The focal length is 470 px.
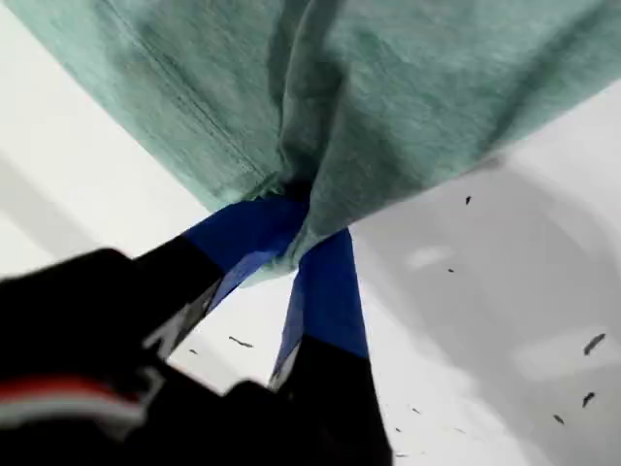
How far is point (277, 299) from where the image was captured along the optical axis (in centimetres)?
18.4

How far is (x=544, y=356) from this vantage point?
0.155m

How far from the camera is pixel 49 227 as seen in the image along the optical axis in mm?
196

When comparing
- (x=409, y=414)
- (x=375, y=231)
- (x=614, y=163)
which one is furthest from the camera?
(x=409, y=414)

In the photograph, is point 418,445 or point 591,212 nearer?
point 591,212

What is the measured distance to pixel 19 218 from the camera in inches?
7.85

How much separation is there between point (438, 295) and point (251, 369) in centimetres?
11.3

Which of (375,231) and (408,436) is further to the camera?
(408,436)

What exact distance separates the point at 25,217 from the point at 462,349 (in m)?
0.179

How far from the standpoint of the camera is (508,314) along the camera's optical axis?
146 mm

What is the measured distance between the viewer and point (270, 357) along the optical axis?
21.6cm

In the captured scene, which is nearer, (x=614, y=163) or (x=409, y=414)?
(x=614, y=163)

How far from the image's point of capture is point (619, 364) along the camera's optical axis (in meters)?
0.148

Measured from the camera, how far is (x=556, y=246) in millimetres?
124

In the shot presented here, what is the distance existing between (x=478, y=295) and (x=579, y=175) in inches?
1.92

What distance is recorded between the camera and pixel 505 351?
15.9 centimetres

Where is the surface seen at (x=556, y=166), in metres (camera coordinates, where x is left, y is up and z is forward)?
(-0.058, 0.016, 0.112)

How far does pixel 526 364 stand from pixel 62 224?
0.180m

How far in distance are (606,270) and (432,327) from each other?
0.186ft

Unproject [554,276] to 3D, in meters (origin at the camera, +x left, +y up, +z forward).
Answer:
(-0.067, -0.012, 0.131)

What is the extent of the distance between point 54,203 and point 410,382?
15.6cm

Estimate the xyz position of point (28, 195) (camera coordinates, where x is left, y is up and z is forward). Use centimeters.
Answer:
(10.8, 1.5, 18.6)

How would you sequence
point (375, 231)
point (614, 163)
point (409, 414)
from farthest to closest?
point (409, 414), point (375, 231), point (614, 163)
